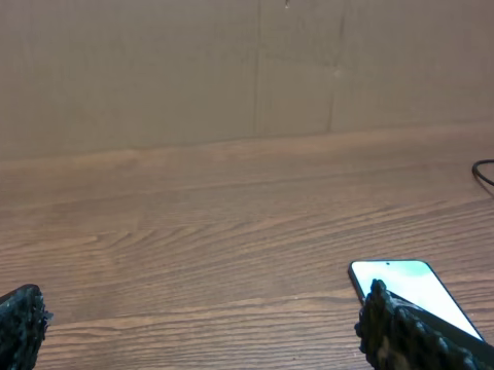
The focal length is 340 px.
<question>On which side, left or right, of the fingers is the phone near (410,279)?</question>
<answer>Confirmed: right.</answer>
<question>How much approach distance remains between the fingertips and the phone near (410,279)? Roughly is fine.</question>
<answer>Roughly 17 centimetres ahead of the tips.</answer>
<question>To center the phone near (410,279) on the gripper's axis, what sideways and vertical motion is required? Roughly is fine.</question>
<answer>It's 19 centimetres right and 14 centimetres down.</answer>
